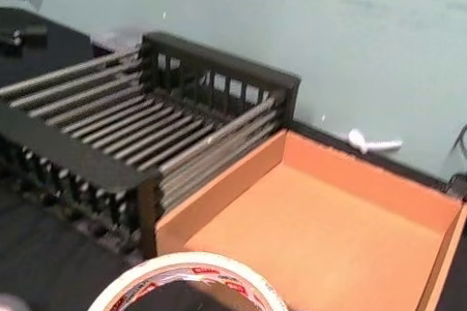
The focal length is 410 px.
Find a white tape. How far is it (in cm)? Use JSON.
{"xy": [190, 266], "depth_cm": 19.0}
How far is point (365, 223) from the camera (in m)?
0.40
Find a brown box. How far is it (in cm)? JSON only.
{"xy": [353, 242], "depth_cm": 37.3}
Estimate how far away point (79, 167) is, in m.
0.27
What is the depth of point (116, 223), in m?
0.32
